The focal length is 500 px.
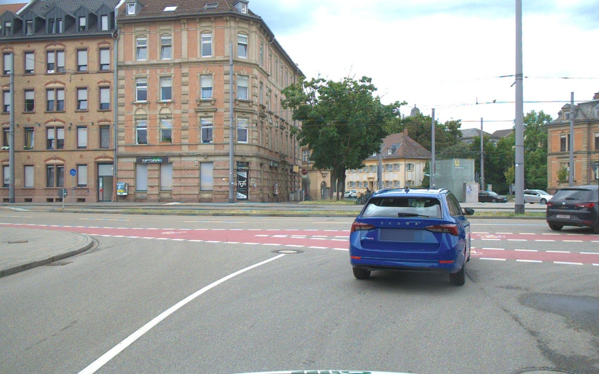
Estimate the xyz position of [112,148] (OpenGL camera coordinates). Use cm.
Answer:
(-1706, 299, -4480)

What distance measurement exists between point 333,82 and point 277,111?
1279 centimetres

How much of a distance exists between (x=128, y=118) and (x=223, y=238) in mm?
32817

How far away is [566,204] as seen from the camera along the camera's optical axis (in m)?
15.8

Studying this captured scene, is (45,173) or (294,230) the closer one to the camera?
(294,230)

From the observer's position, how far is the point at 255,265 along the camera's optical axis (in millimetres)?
9641

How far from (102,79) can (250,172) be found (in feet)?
50.8

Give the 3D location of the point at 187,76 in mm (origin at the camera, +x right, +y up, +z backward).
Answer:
(-10136, 8897, -43551)

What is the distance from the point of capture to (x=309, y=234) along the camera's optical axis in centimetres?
1584

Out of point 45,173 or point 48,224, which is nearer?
point 48,224

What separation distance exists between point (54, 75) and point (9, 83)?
4688 millimetres

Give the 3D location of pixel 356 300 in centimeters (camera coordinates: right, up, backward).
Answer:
(70, -150, -680)

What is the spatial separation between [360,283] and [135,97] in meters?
41.1

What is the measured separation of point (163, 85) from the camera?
44268 millimetres

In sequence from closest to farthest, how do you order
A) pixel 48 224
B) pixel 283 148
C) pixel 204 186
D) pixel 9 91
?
pixel 48 224 → pixel 204 186 → pixel 9 91 → pixel 283 148

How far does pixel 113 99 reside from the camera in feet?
147

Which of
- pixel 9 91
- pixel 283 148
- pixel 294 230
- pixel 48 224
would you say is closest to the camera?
pixel 294 230

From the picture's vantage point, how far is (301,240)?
46.1 feet

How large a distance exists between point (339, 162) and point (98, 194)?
74.2 feet

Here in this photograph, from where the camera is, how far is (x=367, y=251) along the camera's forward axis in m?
7.20

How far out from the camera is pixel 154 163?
44.2m

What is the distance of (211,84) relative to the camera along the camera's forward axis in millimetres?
43258

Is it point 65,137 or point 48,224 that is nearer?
point 48,224
